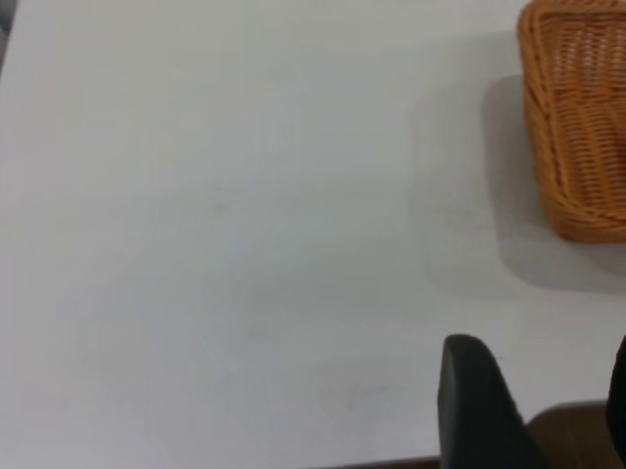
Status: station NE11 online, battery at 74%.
How far away does the surface at (15, 224) sit from the point where this was shot?
Answer: Its depth is about 502 millimeters.
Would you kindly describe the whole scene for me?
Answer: A pale, mostly empty tabletop fills most of the view. Part of a brown woven basket sits at the upper right, and dark gripper fingers reach in from the lower right.
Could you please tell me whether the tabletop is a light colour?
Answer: Yes, it is.
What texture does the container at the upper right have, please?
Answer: A woven, wicker-like texture.
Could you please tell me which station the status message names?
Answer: Station NE11.
What's farther from the viewpoint: the surface at (290, 449) or the yellow basket at (578, 117)?
Answer: The yellow basket at (578, 117) is more distant.
